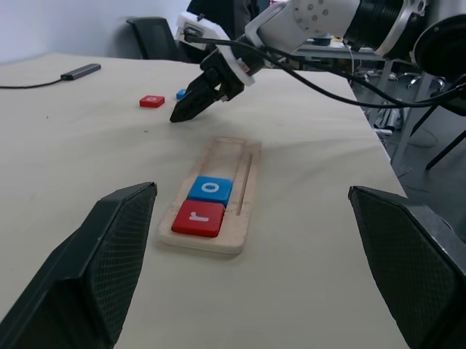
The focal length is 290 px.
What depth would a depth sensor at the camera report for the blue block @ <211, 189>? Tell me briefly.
Roughly 263 mm from the viewpoint.
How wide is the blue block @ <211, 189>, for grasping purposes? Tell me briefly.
Looks like 35 mm.
